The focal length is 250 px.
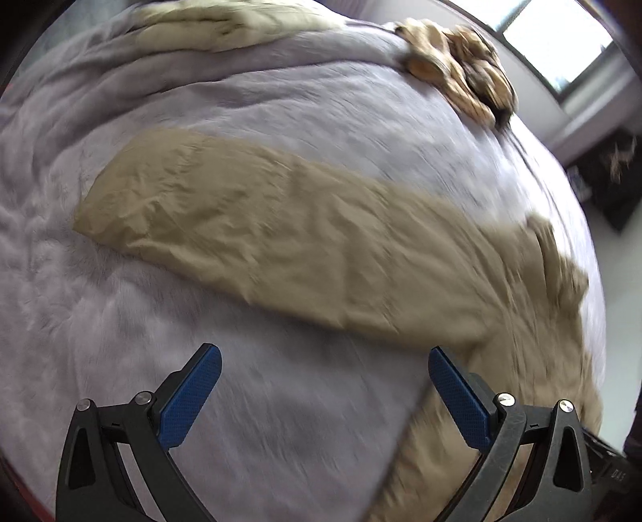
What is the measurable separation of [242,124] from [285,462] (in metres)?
0.326

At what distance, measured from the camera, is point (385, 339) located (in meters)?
0.189

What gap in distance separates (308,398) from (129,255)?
0.178 m

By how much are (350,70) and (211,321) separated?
475 mm

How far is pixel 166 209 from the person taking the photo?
0.536 ft

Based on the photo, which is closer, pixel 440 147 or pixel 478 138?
pixel 440 147

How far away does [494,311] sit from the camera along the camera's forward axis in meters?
0.213

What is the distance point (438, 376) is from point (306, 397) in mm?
98

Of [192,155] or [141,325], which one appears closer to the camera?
[141,325]

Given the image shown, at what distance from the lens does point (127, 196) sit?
0.495 ft

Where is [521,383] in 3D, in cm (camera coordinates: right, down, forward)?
(23.9, 13.2, 21.0)

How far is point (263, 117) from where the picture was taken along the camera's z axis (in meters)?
0.249

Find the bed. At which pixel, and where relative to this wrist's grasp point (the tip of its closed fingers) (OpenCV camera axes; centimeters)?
[321, 100], offset (-0.4, -28.5, 16.5)

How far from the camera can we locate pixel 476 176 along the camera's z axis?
0.351 metres

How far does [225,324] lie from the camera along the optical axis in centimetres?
16.5

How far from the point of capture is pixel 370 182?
234mm

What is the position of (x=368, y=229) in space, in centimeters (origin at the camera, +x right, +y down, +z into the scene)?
(3.7, -3.8, 20.5)

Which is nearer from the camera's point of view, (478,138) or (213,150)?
(213,150)
